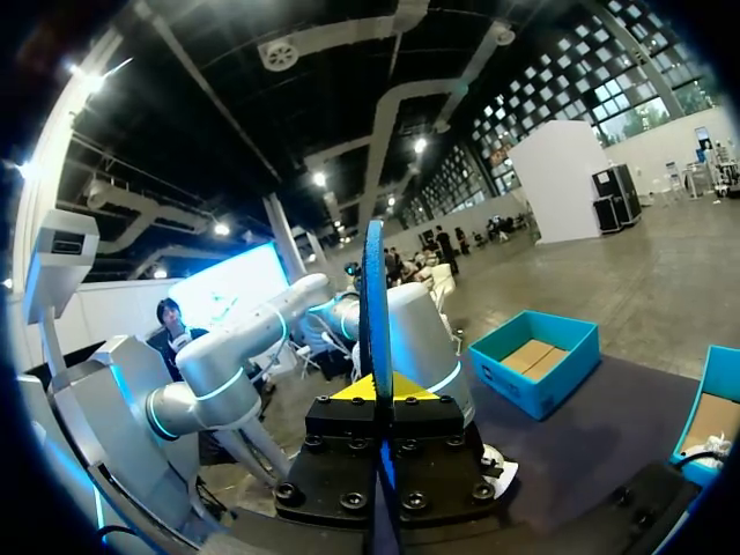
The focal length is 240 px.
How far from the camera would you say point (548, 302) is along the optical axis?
272.1 cm

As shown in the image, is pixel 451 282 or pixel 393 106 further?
pixel 393 106

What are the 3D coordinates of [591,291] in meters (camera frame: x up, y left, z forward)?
(-0.098, -2.594, 2.272)

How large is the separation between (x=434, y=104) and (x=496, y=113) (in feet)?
6.119

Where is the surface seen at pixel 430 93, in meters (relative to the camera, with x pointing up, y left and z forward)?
(4.688, -1.086, 4.544)

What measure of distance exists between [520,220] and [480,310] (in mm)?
4414

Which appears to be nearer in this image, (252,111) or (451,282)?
(451,282)

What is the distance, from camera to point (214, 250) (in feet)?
17.060

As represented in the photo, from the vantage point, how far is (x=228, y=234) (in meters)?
5.335

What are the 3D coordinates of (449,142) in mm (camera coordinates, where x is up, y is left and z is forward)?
(4429, -1966, 6526)

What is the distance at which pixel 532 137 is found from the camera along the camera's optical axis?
4.277 metres

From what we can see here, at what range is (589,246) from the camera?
3.656 meters

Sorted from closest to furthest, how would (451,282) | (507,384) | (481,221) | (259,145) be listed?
1. (507,384)
2. (451,282)
3. (259,145)
4. (481,221)

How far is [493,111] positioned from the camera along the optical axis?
5.131 meters

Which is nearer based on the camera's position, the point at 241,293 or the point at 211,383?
the point at 211,383

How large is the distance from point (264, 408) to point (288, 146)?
5306mm

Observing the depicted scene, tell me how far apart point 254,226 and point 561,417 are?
7.019 meters

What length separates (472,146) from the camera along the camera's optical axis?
6370 millimetres

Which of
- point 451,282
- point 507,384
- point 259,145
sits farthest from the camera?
point 259,145

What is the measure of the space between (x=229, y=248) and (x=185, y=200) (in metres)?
1.933

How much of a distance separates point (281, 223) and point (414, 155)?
4.404 meters

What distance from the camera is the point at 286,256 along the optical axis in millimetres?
5908

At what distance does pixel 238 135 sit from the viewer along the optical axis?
11.767 feet
